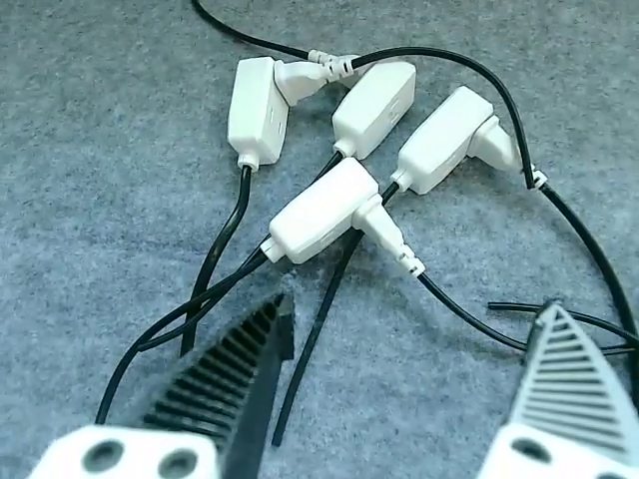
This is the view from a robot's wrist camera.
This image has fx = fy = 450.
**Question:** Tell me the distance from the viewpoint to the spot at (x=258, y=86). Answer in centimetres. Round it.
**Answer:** 23 cm

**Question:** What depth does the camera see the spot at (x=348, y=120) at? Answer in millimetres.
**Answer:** 219 mm

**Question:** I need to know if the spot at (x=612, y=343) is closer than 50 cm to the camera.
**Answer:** yes

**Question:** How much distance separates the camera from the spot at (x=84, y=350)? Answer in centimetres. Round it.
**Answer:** 21 cm

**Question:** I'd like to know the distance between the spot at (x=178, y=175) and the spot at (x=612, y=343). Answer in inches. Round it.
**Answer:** 9 in

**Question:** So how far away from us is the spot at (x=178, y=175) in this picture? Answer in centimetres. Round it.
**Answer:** 24 cm

